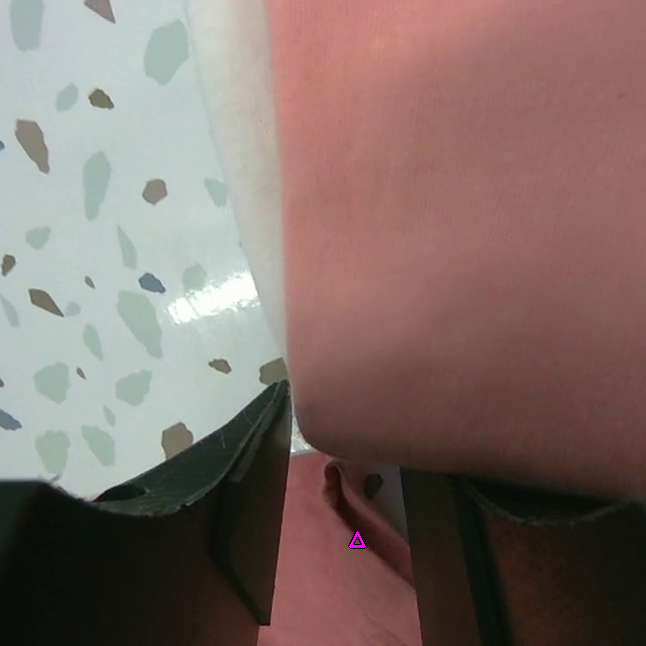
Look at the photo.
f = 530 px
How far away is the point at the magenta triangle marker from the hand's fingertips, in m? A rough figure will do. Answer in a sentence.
The gap between the jaw tips and the point at the magenta triangle marker is about 0.04 meters.
